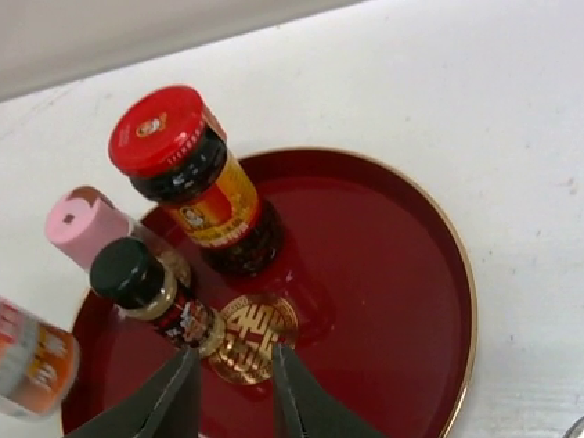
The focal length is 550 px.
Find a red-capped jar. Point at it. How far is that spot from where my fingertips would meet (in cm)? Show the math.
Where the fingertips would meet: at (234, 358), depth ~ 14.9 cm
Red-capped jar: at (169, 147), depth ~ 30.3 cm
Forward = object depth - fingertip depth = 30.3 - 14.9 = 15.4 cm
Right of the fingertips ~ -4.2 cm
Down from the fingertips ~ -9.7 cm
Total distance = sqrt(forward**2 + right**2 + down**2) = sqrt(15.4**2 + (-4.2)**2 + (-9.7)**2) = 18.7 cm
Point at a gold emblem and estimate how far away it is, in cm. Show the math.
Position in the image: (260, 320)
Opposite edges: (244, 383), (266, 295)
Size in pixels = sqrt((266 - 244)**2 + (383 - 295)**2) = 91 px
Real size ~ 6.6 cm
Depth = focal length * real size / size in pixels = 550 * 6.6 / 91 = 39.9 cm
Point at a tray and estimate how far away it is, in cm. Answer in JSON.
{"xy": [371, 269], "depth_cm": 37.0}
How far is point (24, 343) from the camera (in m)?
0.307
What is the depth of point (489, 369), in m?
0.310
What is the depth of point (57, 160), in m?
0.612
